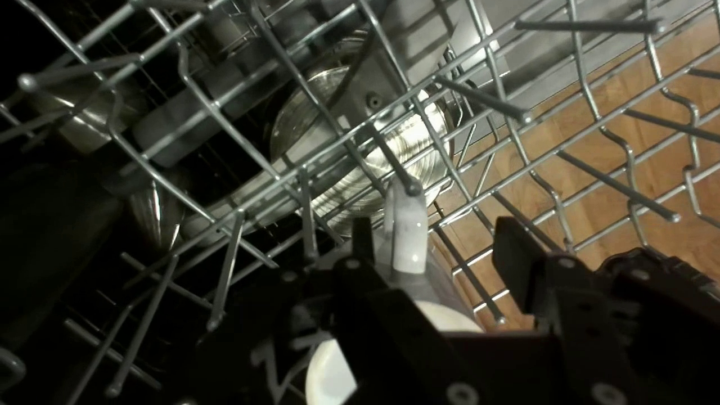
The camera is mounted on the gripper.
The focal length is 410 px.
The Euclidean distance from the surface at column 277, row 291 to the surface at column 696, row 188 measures 121.9 cm.
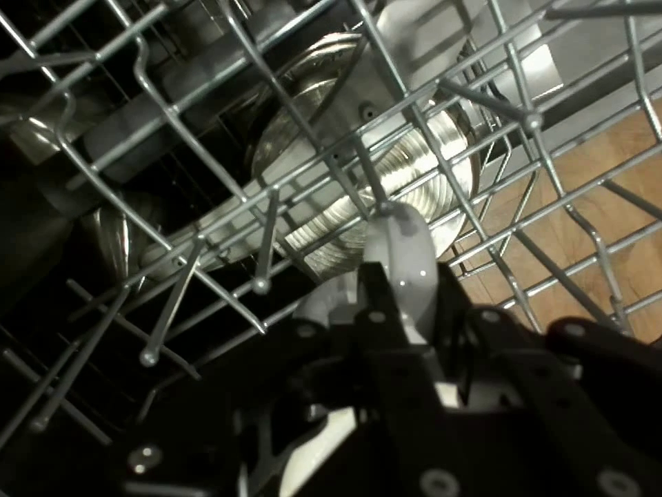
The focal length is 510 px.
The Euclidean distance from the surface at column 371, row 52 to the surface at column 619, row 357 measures 17.5 cm.
